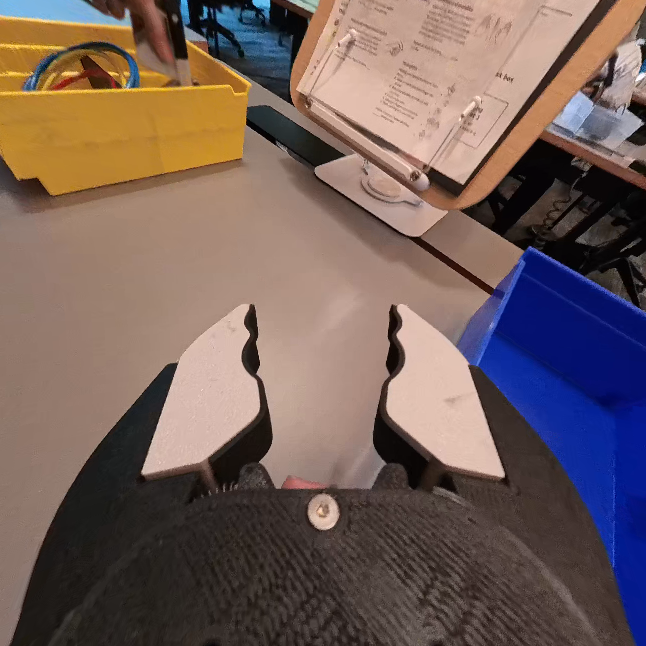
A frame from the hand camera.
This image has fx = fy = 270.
So how far away from us is point (464, 242) in this picture?
Answer:
It's 463 millimetres away.
Out of point (67, 97) and the blue bin near (559, 349), which is closer in?
Answer:
Point (67, 97), it seems.
Which object lies further away from the lens, point (184, 22) or point (472, 63)?
Answer:
Probably point (184, 22).
Looking at this photo, what's the depth of the bare grey table near (175, 265)?
Answer:
That's 301 millimetres.
Can you see whether point (255, 60) or point (402, 415) is farther from the camera?
Answer:
Point (255, 60) is more distant.
please estimate depth for point (388, 222)
Answer:
Maybe 437 millimetres.
